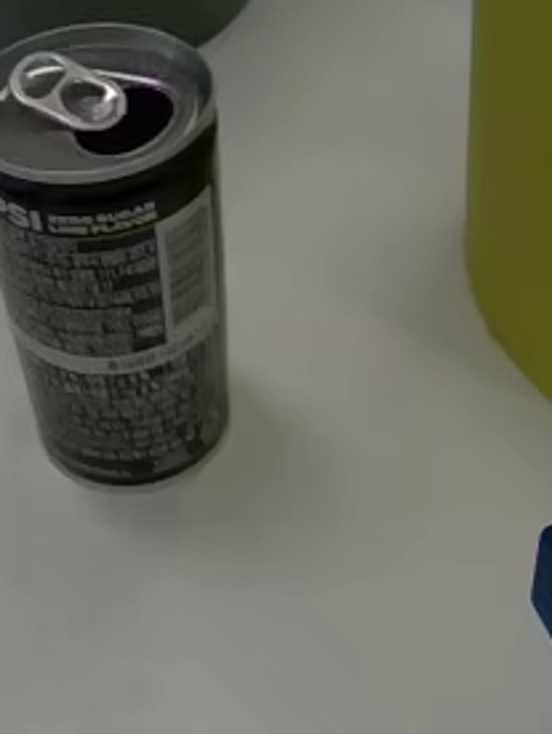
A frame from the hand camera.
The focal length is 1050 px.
The spot at pixel <329, 639> is how far from the camera? Reply in plain English.
Around 24.2 centimeters.
Find the distance between the spot at pixel <457, 132> and the camera. Reply in plain English.
Roughly 36.0 centimeters from the viewpoint.
Could you estimate how far the spot at pixel <201, 361> is from the camera? Reply in plain English.
That's 24.3 centimeters.
From where this photo was taken, how far away is the spot at pixel <452, 521>? Reply in plain English.
It's roughly 26.2 centimeters from the lens.
I'm checking: the spot at pixel <164, 260> further than 30 centimeters from the camera?
No
Can you tell me which is farther away, the spot at pixel <438, 612> or the spot at pixel <174, 92>? Reply in plain English.
Looks like the spot at pixel <438, 612>.
how far away is the spot at pixel <164, 260> from the spot at pixel <438, 612>
Reply in plain English.
They're about 10.3 centimeters apart.
Please determine how far apart the spot at pixel <201, 361> and the spot at pixel <329, 639> are. Reply in plain English.
~6.8 centimeters
